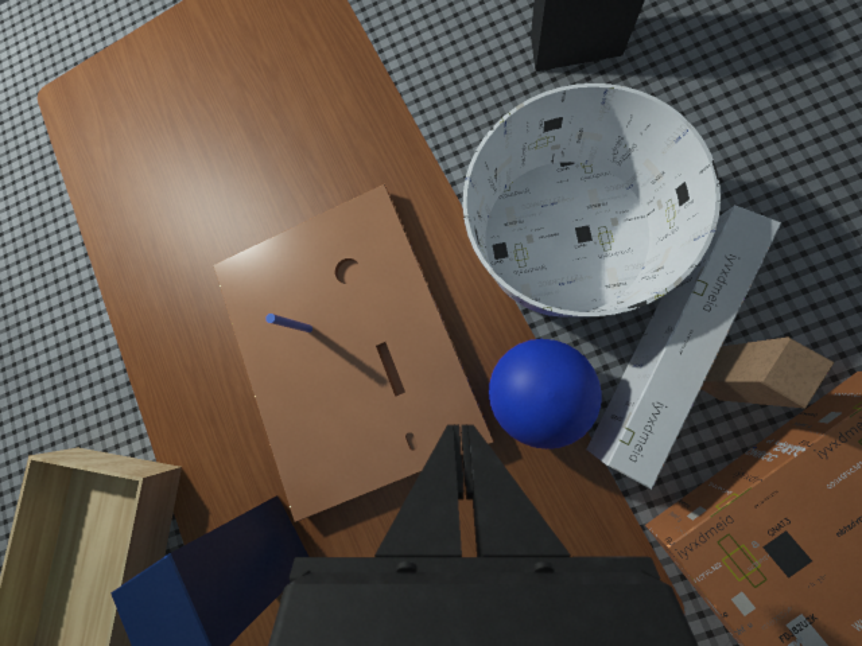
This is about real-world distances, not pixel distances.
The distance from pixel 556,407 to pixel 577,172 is 0.176 m.
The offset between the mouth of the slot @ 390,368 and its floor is 0.009 m.
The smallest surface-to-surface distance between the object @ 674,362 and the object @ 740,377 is 0.012 m.
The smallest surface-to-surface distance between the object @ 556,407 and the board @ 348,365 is 0.012 m.
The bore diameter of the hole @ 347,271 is 0.020 m.
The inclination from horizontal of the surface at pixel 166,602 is 0°.
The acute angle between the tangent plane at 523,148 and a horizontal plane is 81°.
